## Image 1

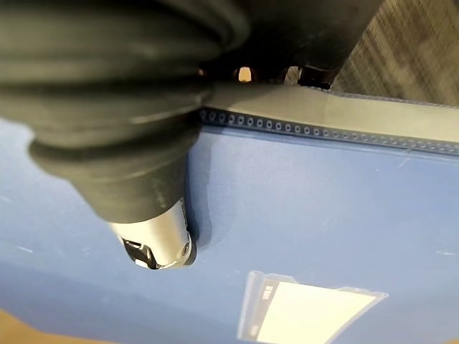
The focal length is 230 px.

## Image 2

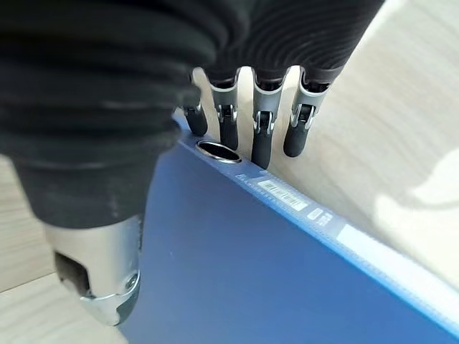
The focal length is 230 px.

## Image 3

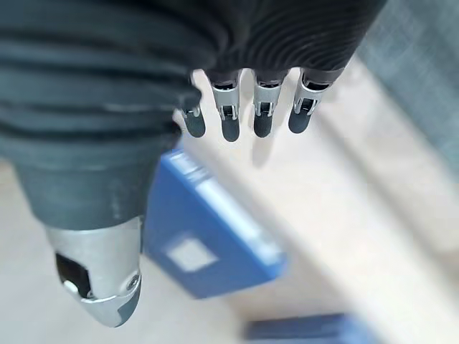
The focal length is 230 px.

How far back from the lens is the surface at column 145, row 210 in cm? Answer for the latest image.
about 7.1 centimetres

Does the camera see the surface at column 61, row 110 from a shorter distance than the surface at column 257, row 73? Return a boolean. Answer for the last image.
true

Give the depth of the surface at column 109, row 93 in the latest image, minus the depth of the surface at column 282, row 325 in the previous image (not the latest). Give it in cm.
-8.0 centimetres

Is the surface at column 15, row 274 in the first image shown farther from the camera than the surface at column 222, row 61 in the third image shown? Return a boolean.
true

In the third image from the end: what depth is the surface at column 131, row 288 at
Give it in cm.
about 16.1 centimetres

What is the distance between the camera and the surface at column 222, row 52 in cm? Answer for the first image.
about 6.1 centimetres

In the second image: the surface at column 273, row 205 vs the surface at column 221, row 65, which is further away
the surface at column 273, row 205

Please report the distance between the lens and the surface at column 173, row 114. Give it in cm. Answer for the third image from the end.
about 6.8 centimetres

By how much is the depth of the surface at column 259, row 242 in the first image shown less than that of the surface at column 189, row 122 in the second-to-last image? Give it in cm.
3.9 centimetres

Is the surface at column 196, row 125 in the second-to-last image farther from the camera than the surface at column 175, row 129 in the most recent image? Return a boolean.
true

